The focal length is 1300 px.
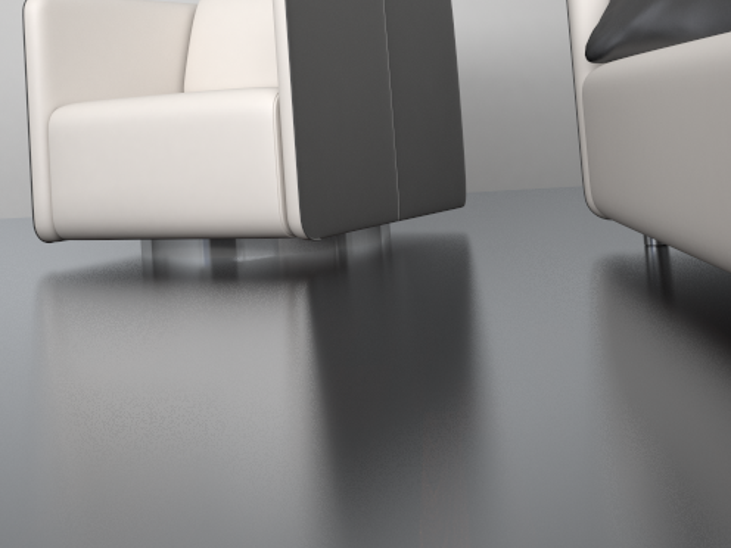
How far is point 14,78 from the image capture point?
4941mm

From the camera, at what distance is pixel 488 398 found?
1429mm

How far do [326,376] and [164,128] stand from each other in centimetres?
143

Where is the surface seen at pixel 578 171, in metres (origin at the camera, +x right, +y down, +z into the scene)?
(0.78, -0.38, 4.87)

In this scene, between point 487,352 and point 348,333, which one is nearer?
point 487,352

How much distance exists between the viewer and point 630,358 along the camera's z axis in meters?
1.61

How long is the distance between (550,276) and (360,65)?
826 mm

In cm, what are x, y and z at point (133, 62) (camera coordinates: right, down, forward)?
(-61, -54, 335)

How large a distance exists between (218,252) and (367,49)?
585mm

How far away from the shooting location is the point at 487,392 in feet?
4.78

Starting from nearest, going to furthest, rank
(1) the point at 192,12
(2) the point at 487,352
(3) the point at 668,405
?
(3) the point at 668,405 < (2) the point at 487,352 < (1) the point at 192,12

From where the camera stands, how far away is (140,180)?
9.62 feet

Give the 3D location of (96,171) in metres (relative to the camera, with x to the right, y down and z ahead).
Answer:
(-0.62, -0.23, 2.99)

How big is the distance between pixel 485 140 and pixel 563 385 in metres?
3.46

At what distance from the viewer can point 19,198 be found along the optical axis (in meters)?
5.00

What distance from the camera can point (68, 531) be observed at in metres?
1.04

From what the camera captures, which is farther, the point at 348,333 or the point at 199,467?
the point at 348,333

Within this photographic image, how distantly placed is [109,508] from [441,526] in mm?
271

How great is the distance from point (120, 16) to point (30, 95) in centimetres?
38

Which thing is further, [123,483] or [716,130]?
[716,130]

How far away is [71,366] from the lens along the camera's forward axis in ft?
5.70

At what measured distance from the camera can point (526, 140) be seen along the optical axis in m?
4.87

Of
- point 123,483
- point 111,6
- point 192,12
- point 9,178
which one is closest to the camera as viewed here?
point 123,483
